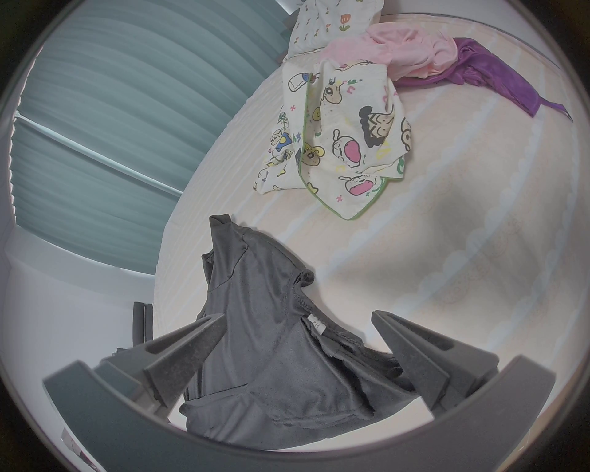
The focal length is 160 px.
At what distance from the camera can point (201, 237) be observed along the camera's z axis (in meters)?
0.463

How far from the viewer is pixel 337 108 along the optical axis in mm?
156

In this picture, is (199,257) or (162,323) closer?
(199,257)

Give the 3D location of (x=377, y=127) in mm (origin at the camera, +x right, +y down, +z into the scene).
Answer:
(80, -105, 125)

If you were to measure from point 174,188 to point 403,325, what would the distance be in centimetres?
179.6

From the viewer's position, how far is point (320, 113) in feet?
0.560

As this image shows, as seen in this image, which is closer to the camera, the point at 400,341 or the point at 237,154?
the point at 400,341

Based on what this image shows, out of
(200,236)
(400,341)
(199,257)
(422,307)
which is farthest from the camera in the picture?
(200,236)

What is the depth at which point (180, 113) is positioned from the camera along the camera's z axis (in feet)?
2.866

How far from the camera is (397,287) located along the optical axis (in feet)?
0.415

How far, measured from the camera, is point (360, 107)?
0.416 feet

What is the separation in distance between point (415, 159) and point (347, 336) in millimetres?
201

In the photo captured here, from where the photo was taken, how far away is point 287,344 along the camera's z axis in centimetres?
17.2

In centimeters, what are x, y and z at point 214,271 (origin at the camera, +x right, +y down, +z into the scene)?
(-16.8, 7.3, 30.8)

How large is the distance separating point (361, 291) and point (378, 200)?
0.097 metres

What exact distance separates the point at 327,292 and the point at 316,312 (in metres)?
0.025

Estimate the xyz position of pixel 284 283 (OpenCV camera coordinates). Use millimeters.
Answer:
(-12, 58, 193)

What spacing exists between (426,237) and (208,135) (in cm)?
154.7

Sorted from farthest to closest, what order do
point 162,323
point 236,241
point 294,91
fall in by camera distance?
1. point 162,323
2. point 236,241
3. point 294,91

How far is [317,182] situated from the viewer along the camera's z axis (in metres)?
0.184

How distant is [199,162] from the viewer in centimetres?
124.1

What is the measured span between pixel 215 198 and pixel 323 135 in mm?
427

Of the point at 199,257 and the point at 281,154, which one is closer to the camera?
the point at 281,154
